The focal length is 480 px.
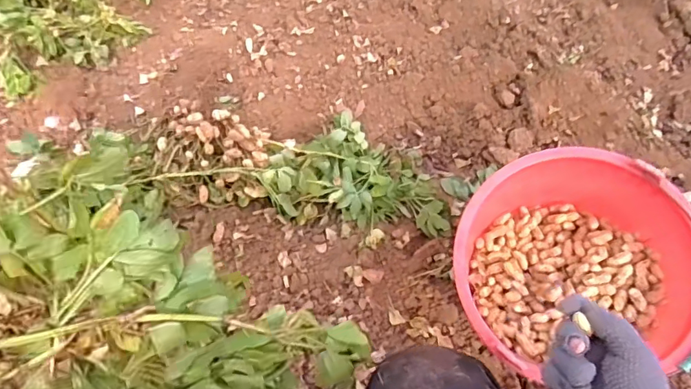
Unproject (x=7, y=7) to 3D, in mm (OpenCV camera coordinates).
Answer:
(-845, -467, 1215)

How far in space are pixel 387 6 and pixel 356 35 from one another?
0.18 metres

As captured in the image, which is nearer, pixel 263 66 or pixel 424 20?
pixel 263 66

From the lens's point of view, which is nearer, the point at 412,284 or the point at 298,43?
the point at 412,284

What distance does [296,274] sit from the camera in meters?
0.86

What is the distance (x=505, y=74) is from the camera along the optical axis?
1.20m

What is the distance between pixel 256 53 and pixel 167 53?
22.1 cm

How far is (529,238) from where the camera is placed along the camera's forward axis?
0.79 metres

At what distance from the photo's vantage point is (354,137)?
101.2 cm

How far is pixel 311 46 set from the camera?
1.25m

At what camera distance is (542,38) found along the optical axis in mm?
1307

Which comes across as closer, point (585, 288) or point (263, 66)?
point (585, 288)

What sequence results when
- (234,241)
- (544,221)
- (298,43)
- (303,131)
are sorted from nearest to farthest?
1. (544,221)
2. (234,241)
3. (303,131)
4. (298,43)

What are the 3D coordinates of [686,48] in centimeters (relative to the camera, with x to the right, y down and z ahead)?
(100.1, -42.7, 140.8)

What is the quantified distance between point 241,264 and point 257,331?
496 millimetres

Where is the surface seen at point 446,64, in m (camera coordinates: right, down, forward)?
(0.250, -0.321, 1.191)

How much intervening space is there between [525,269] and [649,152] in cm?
56.7

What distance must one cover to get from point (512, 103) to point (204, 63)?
75.1cm

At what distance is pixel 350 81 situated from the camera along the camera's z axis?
118.1cm

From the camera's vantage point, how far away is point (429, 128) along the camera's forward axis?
1073 millimetres

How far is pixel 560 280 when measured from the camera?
27.93 inches

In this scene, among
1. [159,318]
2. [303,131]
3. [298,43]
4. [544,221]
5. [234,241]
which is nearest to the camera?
[159,318]

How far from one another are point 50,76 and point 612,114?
135.4cm
